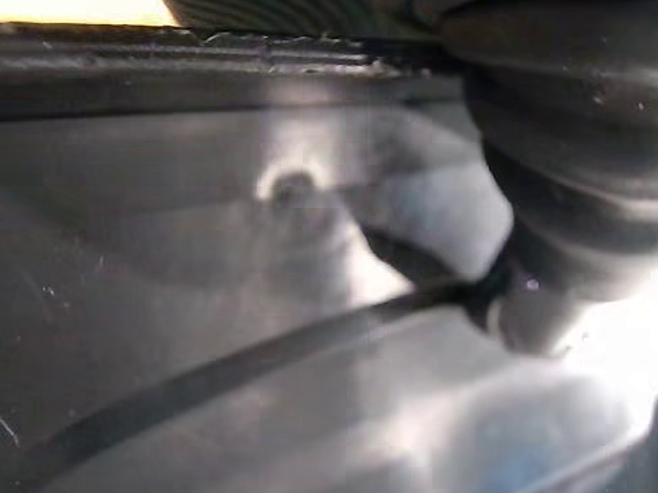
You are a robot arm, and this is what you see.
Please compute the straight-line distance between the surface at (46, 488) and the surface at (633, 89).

about 6.0 in

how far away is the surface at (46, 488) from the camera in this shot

about 4.3 in

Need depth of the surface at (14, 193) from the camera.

about 3.6 in

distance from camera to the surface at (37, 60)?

about 3.1 in

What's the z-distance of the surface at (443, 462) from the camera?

about 5.6 in

